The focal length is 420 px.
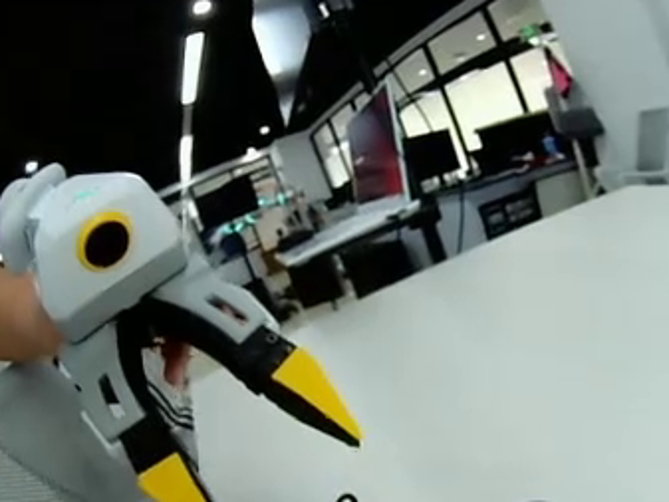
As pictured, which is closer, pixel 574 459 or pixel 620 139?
pixel 574 459

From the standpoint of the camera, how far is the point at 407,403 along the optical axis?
12.54 inches

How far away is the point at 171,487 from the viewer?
14.0cm

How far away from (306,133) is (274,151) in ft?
1.481

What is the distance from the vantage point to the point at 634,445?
6.86 inches

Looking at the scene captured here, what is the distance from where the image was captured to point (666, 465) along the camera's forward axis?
0.149 meters

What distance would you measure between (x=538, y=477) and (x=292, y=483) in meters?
0.170

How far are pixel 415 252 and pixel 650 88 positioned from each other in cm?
165.2

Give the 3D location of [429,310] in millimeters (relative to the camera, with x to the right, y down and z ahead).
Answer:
(122, 75, 524)

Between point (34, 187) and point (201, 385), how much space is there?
453 millimetres

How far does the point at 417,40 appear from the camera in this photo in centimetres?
372.7

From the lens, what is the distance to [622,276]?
16.13 inches

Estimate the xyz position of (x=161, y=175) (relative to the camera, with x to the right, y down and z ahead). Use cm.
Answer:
(-205.4, -98.9, 473.1)

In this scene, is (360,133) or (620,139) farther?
(620,139)

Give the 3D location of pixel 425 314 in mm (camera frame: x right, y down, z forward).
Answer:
(113, 78, 509)

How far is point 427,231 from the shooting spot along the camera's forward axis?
2.879 feet

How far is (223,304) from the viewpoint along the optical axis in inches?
7.92

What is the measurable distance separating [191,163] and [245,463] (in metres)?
4.938

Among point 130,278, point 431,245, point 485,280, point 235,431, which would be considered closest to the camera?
point 130,278

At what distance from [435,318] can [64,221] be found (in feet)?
1.373

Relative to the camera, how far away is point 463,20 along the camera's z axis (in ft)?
11.180

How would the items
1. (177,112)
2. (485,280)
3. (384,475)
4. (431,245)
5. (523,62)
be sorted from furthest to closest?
(177,112) → (523,62) → (431,245) → (485,280) → (384,475)
